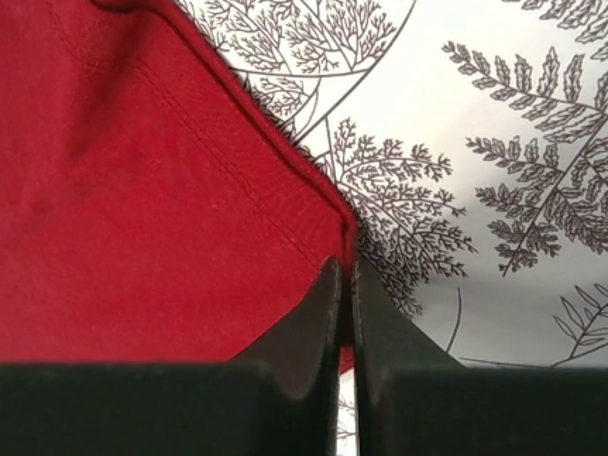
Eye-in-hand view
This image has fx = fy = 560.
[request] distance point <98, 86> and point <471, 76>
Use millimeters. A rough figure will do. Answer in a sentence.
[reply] It's about 120 mm.
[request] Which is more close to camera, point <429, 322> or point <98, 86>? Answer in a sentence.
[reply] Point <429, 322> is closer.
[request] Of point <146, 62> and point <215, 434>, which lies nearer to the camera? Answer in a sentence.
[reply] Point <215, 434> is nearer.
